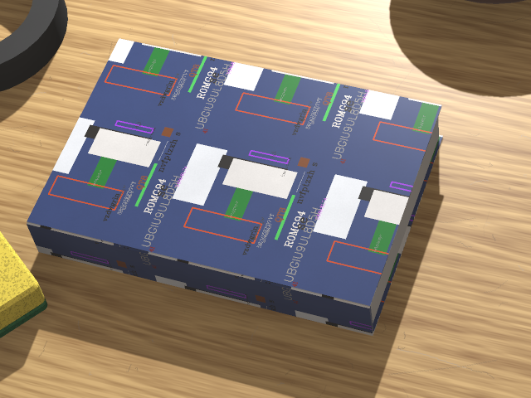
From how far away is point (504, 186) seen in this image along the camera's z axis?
889 millimetres

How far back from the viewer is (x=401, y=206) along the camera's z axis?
853mm

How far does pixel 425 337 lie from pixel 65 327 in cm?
19.8

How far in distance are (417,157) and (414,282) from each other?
0.07 meters

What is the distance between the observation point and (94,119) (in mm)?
911

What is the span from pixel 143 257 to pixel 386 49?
20.9 centimetres

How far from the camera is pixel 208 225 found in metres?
0.86

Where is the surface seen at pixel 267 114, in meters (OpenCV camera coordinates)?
(0.001, -0.049, 0.899)

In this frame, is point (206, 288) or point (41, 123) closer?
point (206, 288)

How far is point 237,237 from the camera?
854 mm

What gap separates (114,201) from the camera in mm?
877

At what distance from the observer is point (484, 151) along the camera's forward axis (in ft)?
2.97

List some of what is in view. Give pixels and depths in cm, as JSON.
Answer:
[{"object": "book", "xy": [241, 183], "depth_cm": 87.4}]

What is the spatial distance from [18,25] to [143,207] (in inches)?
7.66

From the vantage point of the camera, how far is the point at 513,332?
0.84m

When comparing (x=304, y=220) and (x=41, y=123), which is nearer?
(x=304, y=220)

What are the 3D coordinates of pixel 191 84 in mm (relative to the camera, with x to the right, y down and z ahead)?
(-43, -67, 918)
